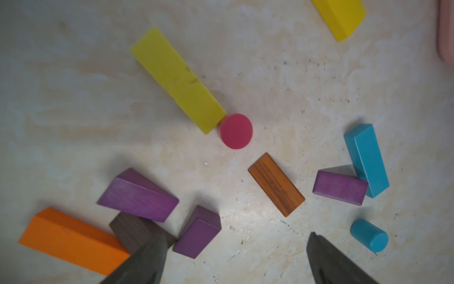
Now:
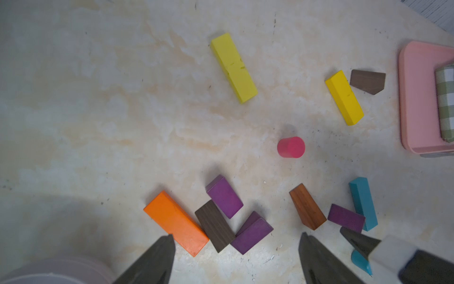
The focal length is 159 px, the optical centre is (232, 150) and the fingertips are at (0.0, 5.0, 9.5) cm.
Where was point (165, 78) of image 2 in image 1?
out of view
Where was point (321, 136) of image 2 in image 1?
[291, 72]
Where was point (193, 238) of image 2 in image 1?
[108, 259]
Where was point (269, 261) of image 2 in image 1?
[234, 258]
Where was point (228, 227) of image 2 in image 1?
[163, 231]
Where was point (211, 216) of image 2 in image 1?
[130, 227]
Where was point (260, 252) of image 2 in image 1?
[219, 251]
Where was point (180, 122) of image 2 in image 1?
[36, 103]
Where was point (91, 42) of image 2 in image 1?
out of view
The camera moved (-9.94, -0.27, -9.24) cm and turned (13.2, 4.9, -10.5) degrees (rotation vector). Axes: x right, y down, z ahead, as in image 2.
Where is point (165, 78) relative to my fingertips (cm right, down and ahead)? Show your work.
Match in image 1: out of view, so can't triangulate
Depth by eye ≈ 21.5 cm
Right of the camera ≈ -9.1 cm
Down from the camera ≈ -9.1 cm
From the fingertips = (right, down, depth) - fingertips = (-9.1, -9.1, 21.5) - (0.0, 5.0, 9.5) = (-9.1, -14.1, 12.0) cm
Between the fingers? no
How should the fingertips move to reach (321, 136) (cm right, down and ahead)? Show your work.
Match in image 1: (291, 72)
Lens distortion: small
With the camera's turn undone = (291, 72) rotated by (-13.2, -4.9, 10.5) degrees = (281, 124)
Disparity in x = 281 - 321 = -40 px
Pixels from centre = 281 - 232 = 49 px
Depth = (focal length · move right - pixels from centre · move ahead) / disparity = (159 · (-9.94) - 49 · (-9.24)) / (-40) = (-1580.46 - (-452.76)) / (-40) = -1127.7 / (-40) = 28.2 cm
Right of the camera ≈ 15.8 cm
Down from the camera ≈ -2.3 cm
From the fingertips = (right, down, depth) - fingertips = (15.8, -2.3, 28.2) - (0.0, 5.0, 9.5) = (15.8, -7.3, 18.7) cm
Between the fingers? no
